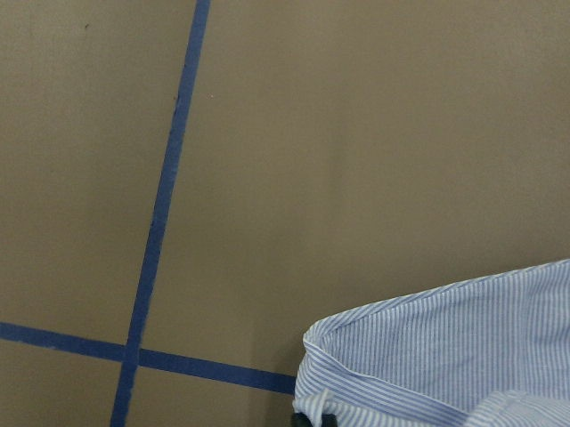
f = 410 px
What's the length of the vector from the spot at pixel [436, 222] to the spot at pixel [487, 237]? Use m. 0.030
Quick one: the spot at pixel [436, 222] nearer the lens than the spot at pixel [30, 40]? Return a boolean. True
What is the distance between the camera and the spot at pixel [397, 186]? Use m. 0.251
